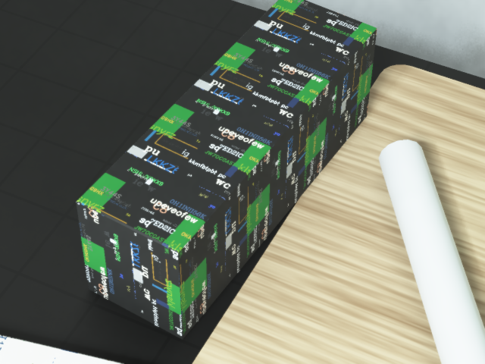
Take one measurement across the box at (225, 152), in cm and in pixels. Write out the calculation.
Real span ≈ 20.3 cm
Opposite edges: (106, 298), (340, 14)
Span in the image = √((340 − 106)² + (298 − 14)²) = 368 px
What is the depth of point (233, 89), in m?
0.601
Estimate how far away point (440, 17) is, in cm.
107.7
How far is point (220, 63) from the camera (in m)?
0.615
